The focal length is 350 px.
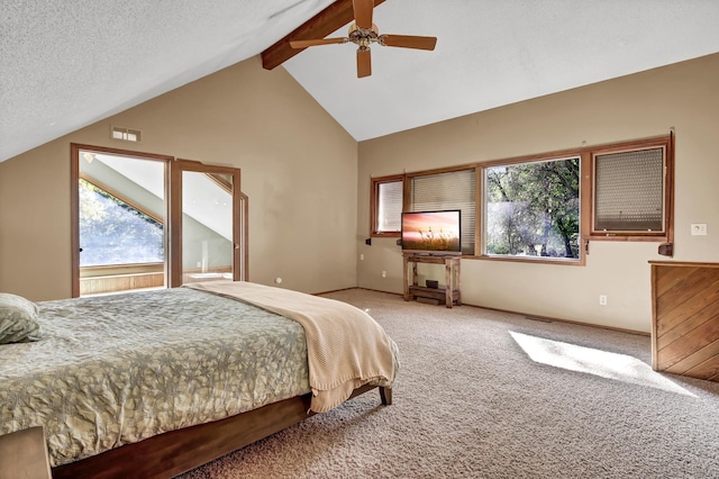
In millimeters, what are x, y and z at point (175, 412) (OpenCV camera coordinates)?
(-741, 695, 1409)

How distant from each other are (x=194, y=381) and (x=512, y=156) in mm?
4757

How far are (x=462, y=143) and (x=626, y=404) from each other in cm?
401

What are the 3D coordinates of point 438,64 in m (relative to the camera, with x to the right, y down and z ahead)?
(1.06, -2.33, 4.66)

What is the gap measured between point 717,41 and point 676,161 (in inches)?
45.1

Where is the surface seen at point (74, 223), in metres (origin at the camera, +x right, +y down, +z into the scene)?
(-3.24, -0.19, 3.98)

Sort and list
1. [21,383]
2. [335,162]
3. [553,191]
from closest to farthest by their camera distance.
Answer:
[21,383] < [553,191] < [335,162]

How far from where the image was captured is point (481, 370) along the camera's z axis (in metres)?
2.88

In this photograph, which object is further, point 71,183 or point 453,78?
point 453,78

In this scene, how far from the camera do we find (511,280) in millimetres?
4875

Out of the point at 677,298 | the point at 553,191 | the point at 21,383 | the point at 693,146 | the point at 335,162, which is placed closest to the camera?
the point at 21,383

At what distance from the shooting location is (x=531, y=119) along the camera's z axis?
4.69 metres

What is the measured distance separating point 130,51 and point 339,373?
220cm

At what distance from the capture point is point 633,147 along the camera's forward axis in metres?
3.94

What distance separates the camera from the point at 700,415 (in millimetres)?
2166

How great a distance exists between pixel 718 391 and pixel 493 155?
3.50 metres

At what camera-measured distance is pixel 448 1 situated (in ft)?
12.4

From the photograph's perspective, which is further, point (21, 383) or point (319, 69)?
point (319, 69)

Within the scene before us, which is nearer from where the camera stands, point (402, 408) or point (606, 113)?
point (402, 408)

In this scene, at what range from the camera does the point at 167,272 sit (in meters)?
4.64

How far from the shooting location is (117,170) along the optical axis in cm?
605

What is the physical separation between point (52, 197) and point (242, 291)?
2822 millimetres

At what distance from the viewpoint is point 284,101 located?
5.80m
